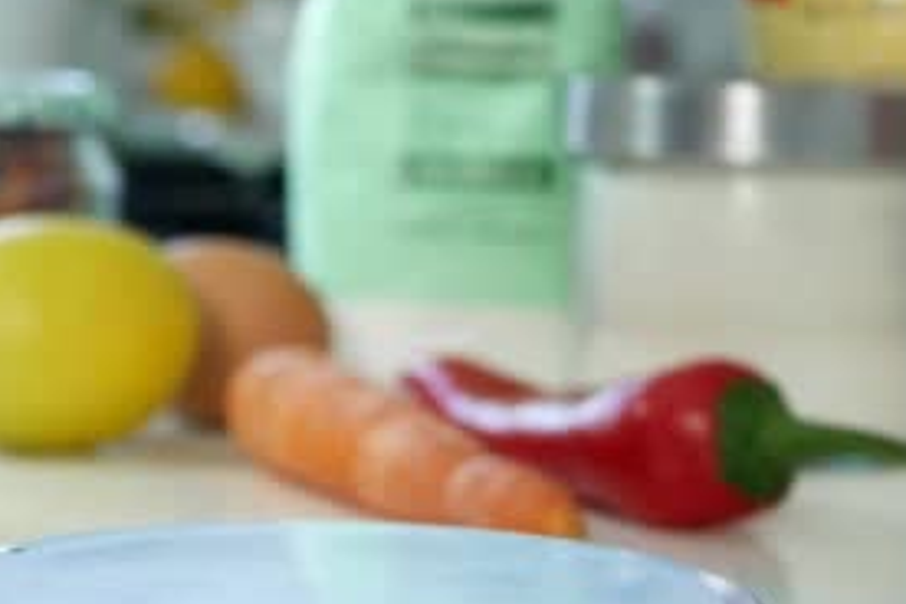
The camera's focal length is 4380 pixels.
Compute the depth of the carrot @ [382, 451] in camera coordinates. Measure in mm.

Around 1100 mm.

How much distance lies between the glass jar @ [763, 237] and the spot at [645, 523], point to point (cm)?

Around 11.5 cm.

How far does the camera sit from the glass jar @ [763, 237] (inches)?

Around 46.4 in.

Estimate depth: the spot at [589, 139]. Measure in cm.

Around 119.6 cm.

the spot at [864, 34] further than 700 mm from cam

Yes.

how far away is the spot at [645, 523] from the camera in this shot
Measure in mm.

Around 1104 mm.

